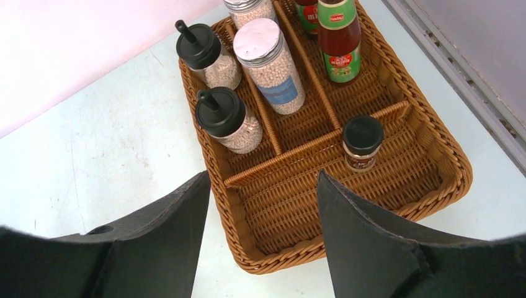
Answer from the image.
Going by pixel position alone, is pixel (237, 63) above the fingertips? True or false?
True.

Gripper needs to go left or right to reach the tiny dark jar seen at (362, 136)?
Right, I think.

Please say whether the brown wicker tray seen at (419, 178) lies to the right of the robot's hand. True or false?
true

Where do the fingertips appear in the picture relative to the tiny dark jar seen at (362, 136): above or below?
The fingertips appear below the tiny dark jar seen at (362, 136) in the picture.

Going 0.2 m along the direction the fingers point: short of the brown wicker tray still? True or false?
false

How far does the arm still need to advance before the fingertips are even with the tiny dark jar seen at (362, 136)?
Approx. 0.102 m.

